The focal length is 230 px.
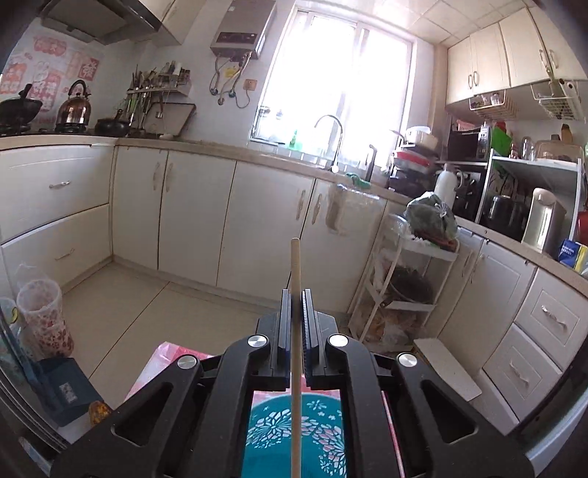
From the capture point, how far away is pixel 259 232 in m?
1.079

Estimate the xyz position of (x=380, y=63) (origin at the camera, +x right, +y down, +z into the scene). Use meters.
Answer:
(0.724, -1.451, 1.337)

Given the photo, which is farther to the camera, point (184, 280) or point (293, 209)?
point (184, 280)

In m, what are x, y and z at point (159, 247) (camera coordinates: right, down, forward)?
(-0.734, 0.045, 1.095)

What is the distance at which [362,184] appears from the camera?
0.990 m

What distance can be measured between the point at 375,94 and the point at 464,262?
137.7cm

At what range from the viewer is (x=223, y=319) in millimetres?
1047

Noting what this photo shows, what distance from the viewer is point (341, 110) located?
1.447 meters

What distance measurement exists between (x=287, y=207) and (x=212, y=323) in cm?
66.6

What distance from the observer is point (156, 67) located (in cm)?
114.1

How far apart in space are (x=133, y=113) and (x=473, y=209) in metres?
2.311

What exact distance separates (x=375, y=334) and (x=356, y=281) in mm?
304

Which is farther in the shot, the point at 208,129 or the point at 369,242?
the point at 208,129

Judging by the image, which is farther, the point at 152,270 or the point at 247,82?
the point at 247,82

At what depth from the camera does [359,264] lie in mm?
1130

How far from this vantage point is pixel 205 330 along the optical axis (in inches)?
37.17

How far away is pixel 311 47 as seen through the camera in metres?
1.294
